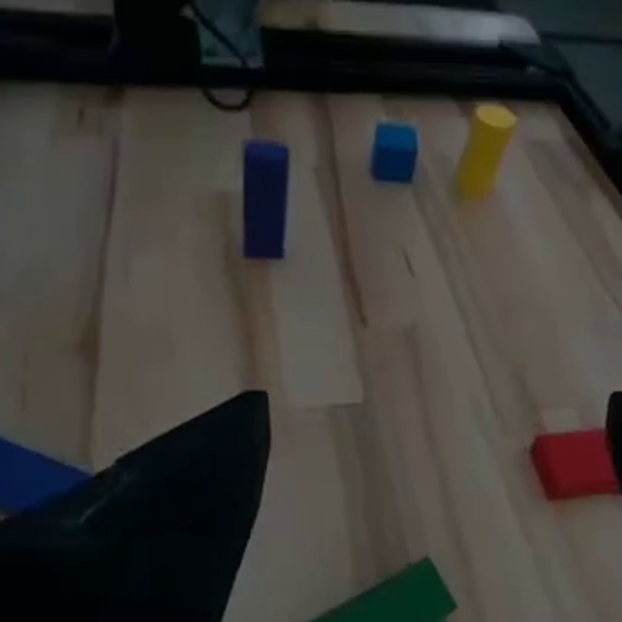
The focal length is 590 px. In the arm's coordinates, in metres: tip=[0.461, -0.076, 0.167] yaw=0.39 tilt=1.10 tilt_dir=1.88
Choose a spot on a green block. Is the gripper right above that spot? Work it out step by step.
Green block: pixel (368, 610)
Spot straight below the gripper: below the image
Gap right in the image ≈ 0.006 m
Gap up in the image ≈ 0.009 m
Image right, in the arm's axes = (cos(yaw), sin(yaw)) = (cos(0.39), sin(0.39)) = (0.925, 0.380)
Image up, in the arm's axes = (-sin(yaw), cos(yaw)) = (-0.380, 0.925)
Move = gap right × image right + gap up × image up = 0.006 × (0.925, 0.380) + 0.009 × (-0.380, 0.925) = (0.002, 0.011) m
New position = tip + move = (0.461, -0.076) + (0.002, 0.011) = (0.463, -0.065) m
Length of the move = √(0.002² + 0.011²) = 0.011 m
Lined up (within 0.02 m)? 0.011 < 0.02, so yes
